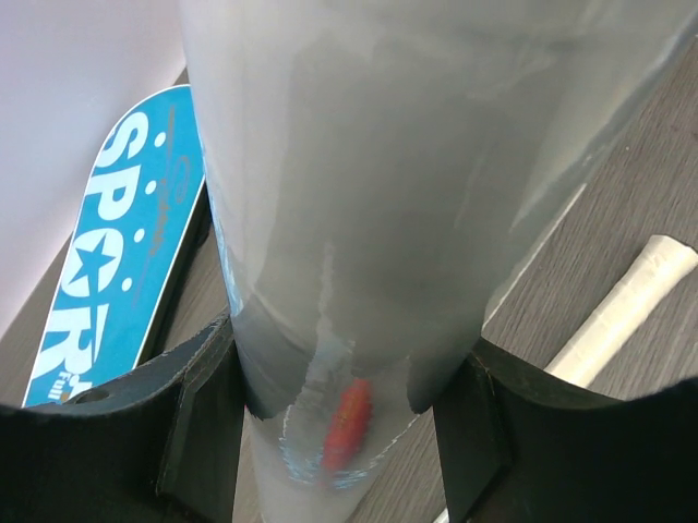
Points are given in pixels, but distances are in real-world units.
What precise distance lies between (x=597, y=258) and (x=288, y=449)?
0.28m

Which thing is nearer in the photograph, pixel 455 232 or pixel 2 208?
pixel 455 232

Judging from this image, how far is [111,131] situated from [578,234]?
61.8cm

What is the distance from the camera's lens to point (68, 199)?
617 millimetres

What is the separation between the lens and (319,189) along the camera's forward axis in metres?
0.06

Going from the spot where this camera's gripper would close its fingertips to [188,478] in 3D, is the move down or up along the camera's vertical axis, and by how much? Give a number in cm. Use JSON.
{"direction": "down", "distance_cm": 2.4}

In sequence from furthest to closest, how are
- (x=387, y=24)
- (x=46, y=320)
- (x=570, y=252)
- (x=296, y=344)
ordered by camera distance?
1. (x=46, y=320)
2. (x=570, y=252)
3. (x=296, y=344)
4. (x=387, y=24)

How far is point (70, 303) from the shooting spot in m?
0.52

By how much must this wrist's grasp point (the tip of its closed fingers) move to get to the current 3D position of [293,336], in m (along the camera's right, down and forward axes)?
(-0.008, -0.004, -0.067)

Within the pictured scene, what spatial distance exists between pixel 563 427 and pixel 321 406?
56 millimetres

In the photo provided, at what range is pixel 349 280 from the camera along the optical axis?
69 mm

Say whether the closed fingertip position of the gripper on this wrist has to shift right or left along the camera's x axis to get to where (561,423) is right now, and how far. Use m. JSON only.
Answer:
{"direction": "right", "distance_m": 0.031}

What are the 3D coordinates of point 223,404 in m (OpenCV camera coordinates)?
(-0.032, 0.035, 0.107)

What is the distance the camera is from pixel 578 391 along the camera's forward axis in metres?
0.08

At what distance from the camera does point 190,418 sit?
85 millimetres

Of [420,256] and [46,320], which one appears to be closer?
[420,256]

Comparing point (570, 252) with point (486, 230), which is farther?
point (570, 252)

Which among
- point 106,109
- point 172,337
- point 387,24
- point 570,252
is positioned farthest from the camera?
point 106,109

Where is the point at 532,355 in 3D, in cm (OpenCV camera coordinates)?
(12.9, 6.5, 30.2)

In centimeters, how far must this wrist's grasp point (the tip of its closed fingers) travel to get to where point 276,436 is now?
4.6

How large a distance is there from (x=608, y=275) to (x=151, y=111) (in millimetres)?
581

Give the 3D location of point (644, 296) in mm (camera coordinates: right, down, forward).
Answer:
(185, 21, 266)

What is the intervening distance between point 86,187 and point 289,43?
25.71 inches

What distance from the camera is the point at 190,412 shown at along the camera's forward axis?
0.09 m

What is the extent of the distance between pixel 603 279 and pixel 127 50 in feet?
2.18

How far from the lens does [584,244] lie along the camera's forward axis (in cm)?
31.4

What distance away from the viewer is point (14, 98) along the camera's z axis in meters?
0.53
